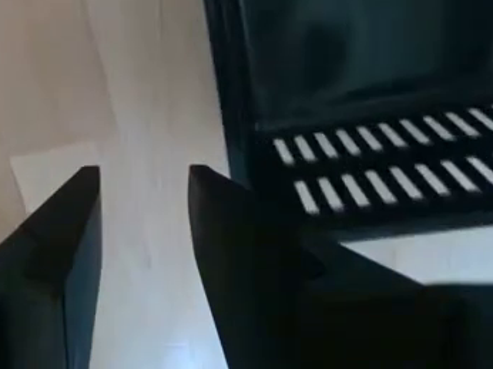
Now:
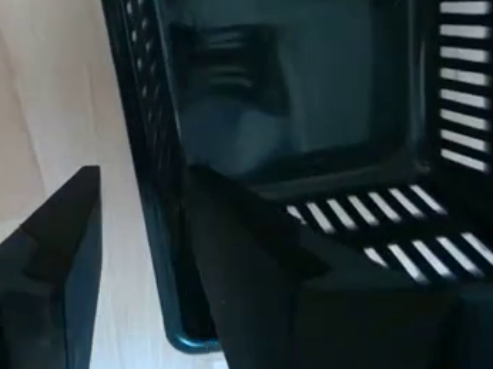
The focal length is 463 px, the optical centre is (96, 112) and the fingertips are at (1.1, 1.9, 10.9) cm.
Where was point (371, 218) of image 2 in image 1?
[447, 135]
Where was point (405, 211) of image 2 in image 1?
[485, 128]
